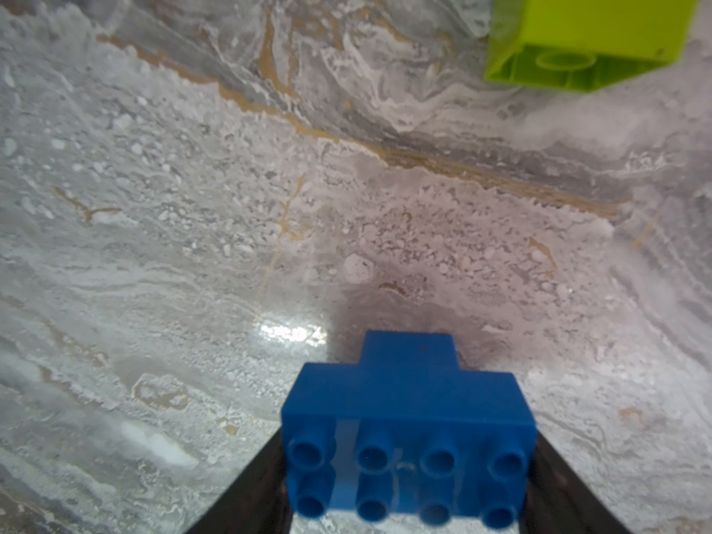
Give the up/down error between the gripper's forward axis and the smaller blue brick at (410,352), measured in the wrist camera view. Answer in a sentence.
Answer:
Seen from the wrist camera, the smaller blue brick at (410,352) sits off the gripper axis vertically, at 18 millimetres up.
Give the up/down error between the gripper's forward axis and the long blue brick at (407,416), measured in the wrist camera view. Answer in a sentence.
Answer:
Seen from the wrist camera, the long blue brick at (407,416) sits off the gripper axis vertically, at 23 millimetres up.
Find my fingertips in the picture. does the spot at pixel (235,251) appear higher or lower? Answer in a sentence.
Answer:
The spot at pixel (235,251) is higher in the picture.
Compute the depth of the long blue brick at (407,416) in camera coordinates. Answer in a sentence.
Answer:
The camera's distance to the long blue brick at (407,416) comes out to 73 millimetres.
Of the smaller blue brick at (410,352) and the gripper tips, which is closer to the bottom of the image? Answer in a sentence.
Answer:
The gripper tips are nearer the bottom of the image than the smaller blue brick at (410,352).
